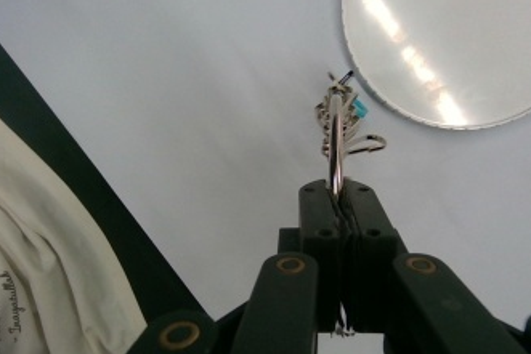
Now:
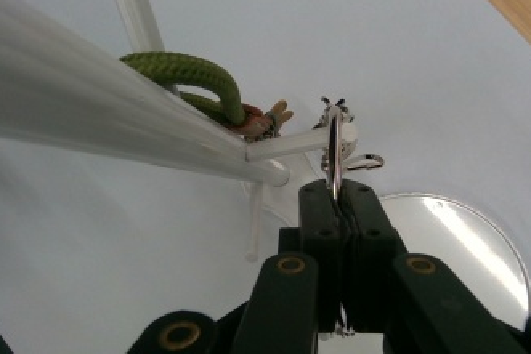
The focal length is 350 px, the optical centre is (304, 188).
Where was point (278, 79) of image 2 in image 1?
out of view
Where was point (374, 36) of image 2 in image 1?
out of view
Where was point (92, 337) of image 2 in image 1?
[102, 47]
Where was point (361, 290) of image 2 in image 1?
on the gripper
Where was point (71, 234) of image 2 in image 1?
out of view
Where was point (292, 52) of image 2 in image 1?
out of view
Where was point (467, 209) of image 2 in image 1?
out of view
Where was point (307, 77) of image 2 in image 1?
out of view
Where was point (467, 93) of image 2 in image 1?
out of view
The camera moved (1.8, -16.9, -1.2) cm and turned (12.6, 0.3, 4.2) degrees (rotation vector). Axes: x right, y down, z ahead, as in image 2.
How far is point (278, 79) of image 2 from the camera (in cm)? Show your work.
Same point in image 1: out of view, so can't triangulate
Estimated depth ≈ 28.7 cm
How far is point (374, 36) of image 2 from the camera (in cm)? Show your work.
Same point in image 1: out of view, so can't triangulate
Estimated depth ≈ 27.9 cm
